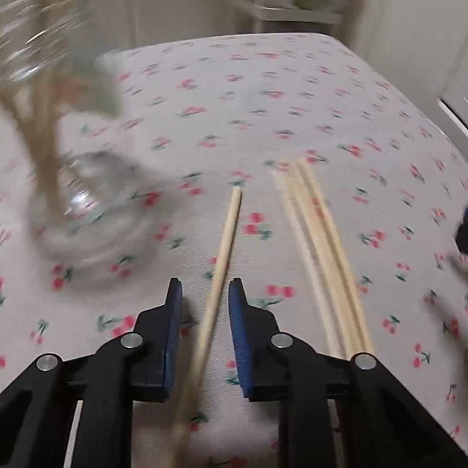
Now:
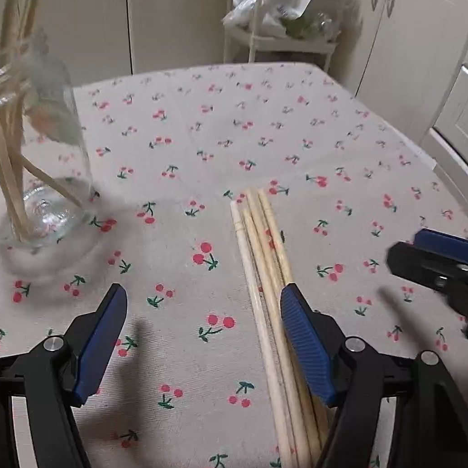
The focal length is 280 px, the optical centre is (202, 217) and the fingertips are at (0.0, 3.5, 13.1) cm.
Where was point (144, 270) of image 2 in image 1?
[196, 243]
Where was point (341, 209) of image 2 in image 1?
[375, 179]
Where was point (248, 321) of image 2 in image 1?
[307, 289]
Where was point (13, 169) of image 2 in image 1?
[44, 145]
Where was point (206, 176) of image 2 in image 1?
[245, 145]
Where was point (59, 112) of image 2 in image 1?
[97, 81]
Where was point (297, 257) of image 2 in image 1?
[342, 225]
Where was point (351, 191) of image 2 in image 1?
[382, 161]
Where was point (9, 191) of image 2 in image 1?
[40, 169]
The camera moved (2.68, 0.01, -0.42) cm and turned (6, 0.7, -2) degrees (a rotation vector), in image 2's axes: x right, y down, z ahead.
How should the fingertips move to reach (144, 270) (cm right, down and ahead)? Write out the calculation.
In image 1: (196, 243)
Lens distortion: small
Without the rotation = (196, 243) rotated by (-6, -0.7, 2) degrees = (191, 273)
Shift in x = 191 - 144 = 47 px
Pixels from centre = 191 - 202 = -11 px
Depth = (focal length * move right - pixels from centre * move ahead) / shift = (280 * 2.68 - (-11) * (-0.42)) / 47 = (750.4 - 4.62) / 47 = 745.78 / 47 = 15.9 cm
Right of the camera = (x - centre x) * depth / focal length = (144 - 202) * 15.9 / 280 = -3.3 cm
Down from the camera = (y - centre y) * depth / focal length = (270 - 217) * 15.9 / 280 = 3.0 cm
Offset = (right, down, depth) - fingertips = (-3.3, 3.0, 15.9) - (0.0, 3.5, 13.1) = (-3.3, -0.5, 2.8) cm
Between the fingers? no
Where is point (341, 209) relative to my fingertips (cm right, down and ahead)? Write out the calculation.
In image 1: (375, 179)
Lens distortion: too large to triangulate
Estimated depth: about 18.5 cm
Right of the camera: about 10.1 cm
Down from the camera: about -0.5 cm
Offset = (right, down, depth) - fingertips = (10.1, -0.5, 18.5) - (0.0, 3.5, 13.1) = (10.1, -4.0, 5.4) cm
Between the fingers? no
